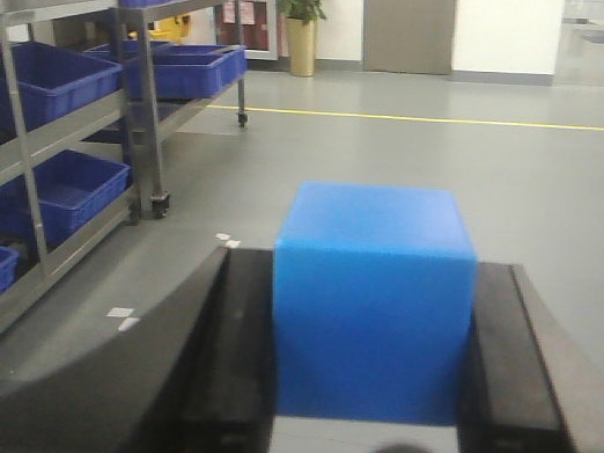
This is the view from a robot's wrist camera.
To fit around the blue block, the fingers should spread three centimetres.
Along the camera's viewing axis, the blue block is nine centimetres out.
